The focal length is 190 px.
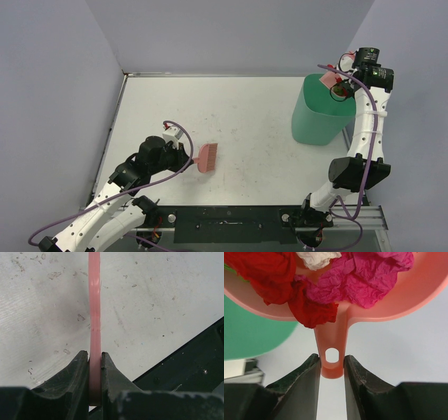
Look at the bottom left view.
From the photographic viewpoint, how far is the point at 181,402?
0.032 metres

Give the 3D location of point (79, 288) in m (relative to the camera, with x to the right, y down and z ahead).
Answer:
(-0.054, -0.080, 0.311)

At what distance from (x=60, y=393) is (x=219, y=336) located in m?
0.476

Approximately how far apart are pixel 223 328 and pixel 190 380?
0.154m

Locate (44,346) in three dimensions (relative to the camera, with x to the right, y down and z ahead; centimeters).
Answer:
(-10.4, 1.7, 28.6)

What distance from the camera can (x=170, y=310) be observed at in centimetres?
39.4

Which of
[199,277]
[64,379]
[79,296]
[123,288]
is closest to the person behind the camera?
[64,379]

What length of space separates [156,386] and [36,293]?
277 millimetres

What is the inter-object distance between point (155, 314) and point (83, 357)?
11.10 inches

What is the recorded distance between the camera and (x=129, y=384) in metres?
0.083

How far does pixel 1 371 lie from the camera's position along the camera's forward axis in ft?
0.852

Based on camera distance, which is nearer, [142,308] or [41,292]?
[41,292]

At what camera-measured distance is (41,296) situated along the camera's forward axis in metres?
0.284

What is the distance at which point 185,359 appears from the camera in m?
0.410

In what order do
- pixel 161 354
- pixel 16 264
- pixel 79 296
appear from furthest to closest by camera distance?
pixel 161 354 → pixel 79 296 → pixel 16 264

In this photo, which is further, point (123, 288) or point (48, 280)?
point (123, 288)

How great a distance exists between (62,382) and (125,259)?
1.034ft

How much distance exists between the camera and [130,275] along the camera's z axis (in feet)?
1.161

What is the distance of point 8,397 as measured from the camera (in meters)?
0.032

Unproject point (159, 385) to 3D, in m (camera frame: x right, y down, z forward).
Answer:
(0.093, 0.097, 0.380)

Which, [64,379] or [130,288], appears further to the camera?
[130,288]

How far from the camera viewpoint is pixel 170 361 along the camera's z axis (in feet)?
1.289

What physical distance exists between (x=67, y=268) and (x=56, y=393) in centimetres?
27.3
